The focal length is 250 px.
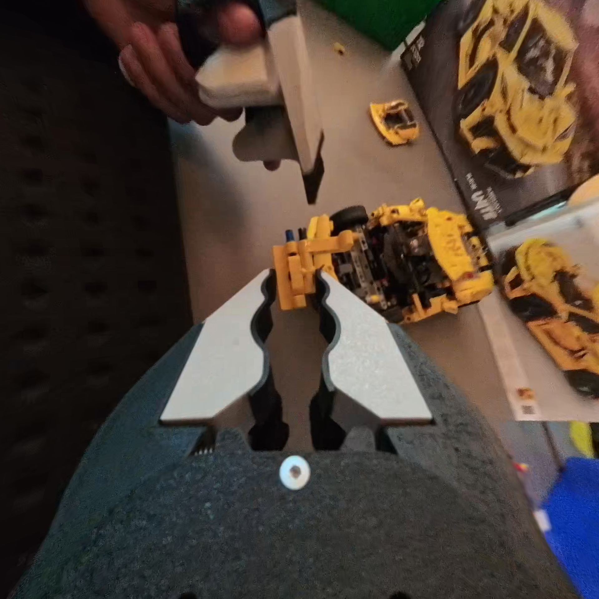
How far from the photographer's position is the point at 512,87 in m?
0.396

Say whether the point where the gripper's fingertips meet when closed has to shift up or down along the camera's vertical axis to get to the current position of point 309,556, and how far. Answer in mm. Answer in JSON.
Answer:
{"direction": "down", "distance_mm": 56}

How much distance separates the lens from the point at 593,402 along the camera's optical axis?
31.7 centimetres

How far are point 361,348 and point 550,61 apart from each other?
1.857 feet

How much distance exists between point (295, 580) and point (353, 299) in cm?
8.5

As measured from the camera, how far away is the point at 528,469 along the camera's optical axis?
13.56 inches

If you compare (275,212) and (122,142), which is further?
(275,212)

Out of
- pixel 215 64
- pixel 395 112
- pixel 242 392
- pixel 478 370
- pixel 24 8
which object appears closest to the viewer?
pixel 242 392

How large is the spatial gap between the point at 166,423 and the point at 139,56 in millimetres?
218

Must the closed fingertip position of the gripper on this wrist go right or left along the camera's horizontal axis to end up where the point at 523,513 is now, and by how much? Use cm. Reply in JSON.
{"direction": "right", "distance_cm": 4.3}

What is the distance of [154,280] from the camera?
0.154 metres

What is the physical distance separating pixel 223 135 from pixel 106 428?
255 millimetres

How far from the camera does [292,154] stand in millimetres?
169

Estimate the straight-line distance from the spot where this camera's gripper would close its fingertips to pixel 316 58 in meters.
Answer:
0.385

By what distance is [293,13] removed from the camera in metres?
0.114

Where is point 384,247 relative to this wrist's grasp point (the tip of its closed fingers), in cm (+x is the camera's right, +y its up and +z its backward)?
(8.0, 3.3, -8.3)

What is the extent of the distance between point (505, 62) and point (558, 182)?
20.6cm

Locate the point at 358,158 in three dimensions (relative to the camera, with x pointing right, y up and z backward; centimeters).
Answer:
(7.9, 19.0, -33.8)

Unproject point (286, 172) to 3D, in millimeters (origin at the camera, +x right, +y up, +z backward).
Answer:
(-13, 134, -265)

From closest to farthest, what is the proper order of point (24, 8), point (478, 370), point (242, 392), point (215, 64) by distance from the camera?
point (242, 392) < point (215, 64) < point (24, 8) < point (478, 370)

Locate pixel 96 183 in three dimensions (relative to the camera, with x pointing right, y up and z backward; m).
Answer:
(-0.122, 0.070, -0.152)

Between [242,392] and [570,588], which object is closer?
[570,588]

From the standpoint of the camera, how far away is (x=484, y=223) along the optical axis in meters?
0.463

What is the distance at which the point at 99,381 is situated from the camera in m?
0.127

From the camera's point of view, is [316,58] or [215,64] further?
[316,58]

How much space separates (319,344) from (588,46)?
1.763 ft

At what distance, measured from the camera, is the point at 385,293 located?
24.5 centimetres
